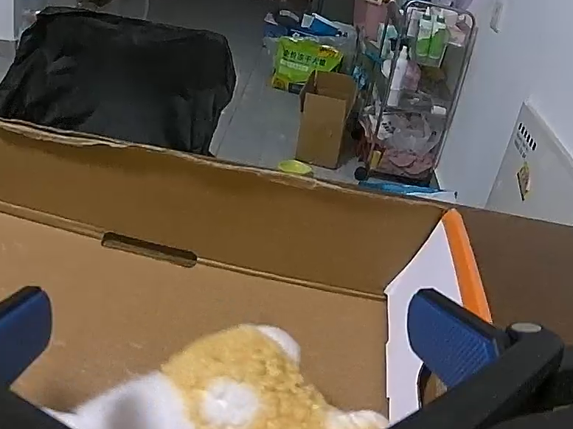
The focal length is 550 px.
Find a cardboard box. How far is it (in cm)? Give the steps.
Pixel: (330, 95)
Endpoints: (301, 112), (346, 124)
Apparent size = sqrt((346 - 301)**2 + (124 - 112)**2) = 47 px
Physical size ~ 17.0 cm
Depth = focal length * physical size / apparent size = 550 * 17.0 / 47 = 198.9 cm
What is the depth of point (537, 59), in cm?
118.7
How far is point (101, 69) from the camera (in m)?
1.157
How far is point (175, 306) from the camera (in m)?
0.290
